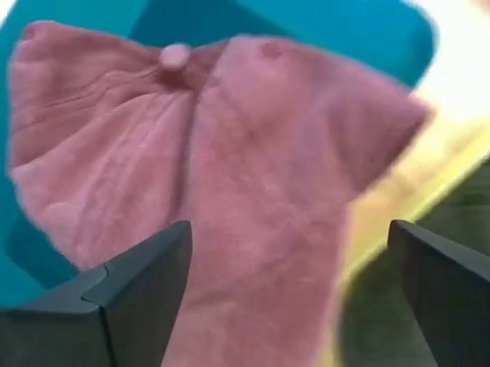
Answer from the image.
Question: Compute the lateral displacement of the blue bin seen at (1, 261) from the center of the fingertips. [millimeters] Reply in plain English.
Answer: In the left-right direction, the blue bin seen at (1, 261) is displaced from the claw by 201 mm to the left.

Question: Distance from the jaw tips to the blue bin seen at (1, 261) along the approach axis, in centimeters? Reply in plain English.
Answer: To be level with the blue bin seen at (1, 261), the gripper must still advance 10 cm.

